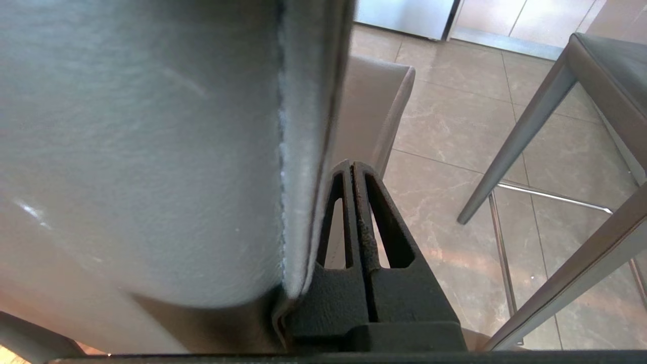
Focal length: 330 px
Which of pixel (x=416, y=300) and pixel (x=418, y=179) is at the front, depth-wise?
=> pixel (x=416, y=300)
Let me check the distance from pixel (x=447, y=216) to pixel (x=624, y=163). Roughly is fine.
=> 37 inches
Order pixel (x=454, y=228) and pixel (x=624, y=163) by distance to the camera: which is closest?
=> pixel (x=454, y=228)
